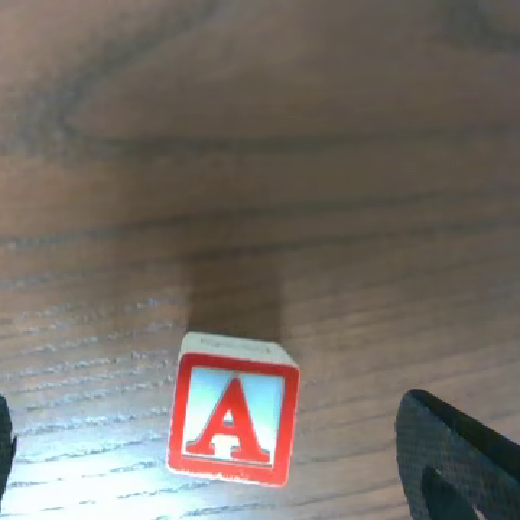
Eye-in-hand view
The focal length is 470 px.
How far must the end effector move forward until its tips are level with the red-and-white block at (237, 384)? ~14 millimeters.
